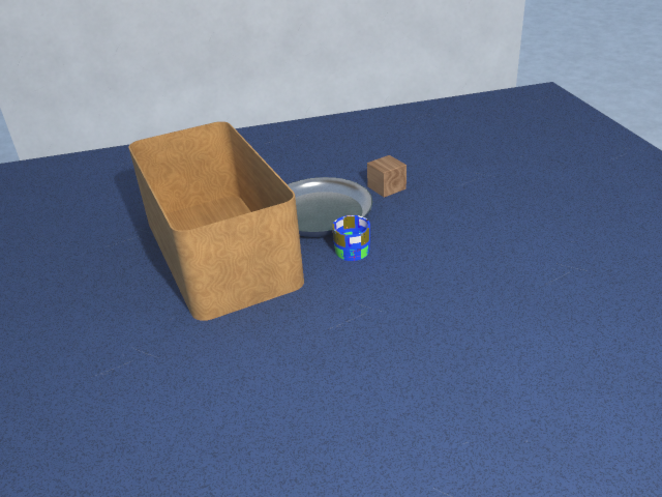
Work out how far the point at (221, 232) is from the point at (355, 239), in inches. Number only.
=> 7
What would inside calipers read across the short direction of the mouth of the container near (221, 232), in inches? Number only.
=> 5
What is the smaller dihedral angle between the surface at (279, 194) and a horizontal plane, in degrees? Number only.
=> 90
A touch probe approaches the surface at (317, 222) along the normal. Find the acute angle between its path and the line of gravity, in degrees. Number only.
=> 0
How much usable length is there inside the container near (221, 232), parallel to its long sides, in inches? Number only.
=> 10
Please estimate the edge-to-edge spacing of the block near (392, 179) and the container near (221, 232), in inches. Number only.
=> 7
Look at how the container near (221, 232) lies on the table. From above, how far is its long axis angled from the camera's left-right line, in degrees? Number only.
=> 64
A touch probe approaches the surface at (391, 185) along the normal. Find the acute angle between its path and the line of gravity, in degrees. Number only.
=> 90
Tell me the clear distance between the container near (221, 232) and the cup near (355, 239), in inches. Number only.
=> 2
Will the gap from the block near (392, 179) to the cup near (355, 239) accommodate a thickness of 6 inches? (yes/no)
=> No.
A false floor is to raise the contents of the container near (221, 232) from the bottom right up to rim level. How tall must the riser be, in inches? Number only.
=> 5
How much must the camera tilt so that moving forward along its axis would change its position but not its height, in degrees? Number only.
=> 34
